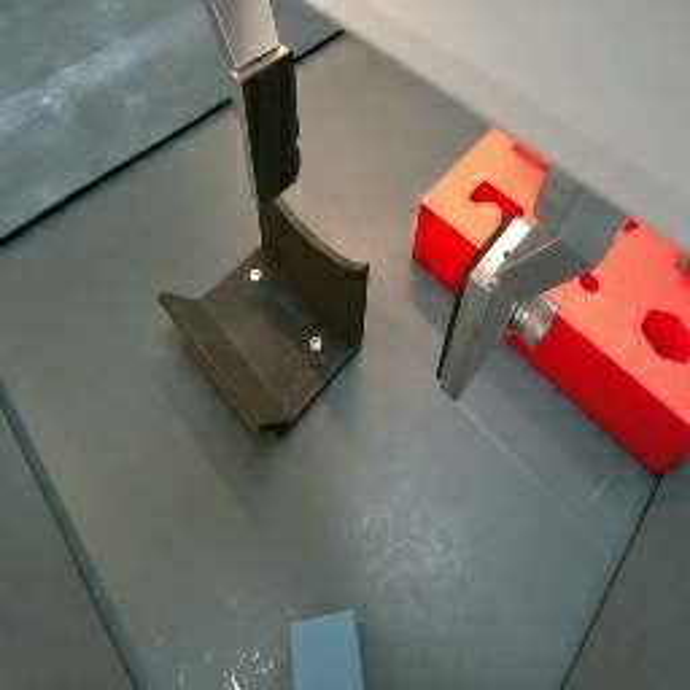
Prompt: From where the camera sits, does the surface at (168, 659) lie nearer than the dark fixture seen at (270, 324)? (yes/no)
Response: yes

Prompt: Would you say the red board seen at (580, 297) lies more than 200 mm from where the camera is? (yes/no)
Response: yes

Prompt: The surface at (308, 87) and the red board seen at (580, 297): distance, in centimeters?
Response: About 36 cm apart.

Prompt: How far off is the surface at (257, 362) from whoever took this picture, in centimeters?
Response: It's 33 cm away.

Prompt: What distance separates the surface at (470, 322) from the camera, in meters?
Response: 0.12 m.

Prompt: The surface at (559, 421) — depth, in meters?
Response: It's 0.32 m away.

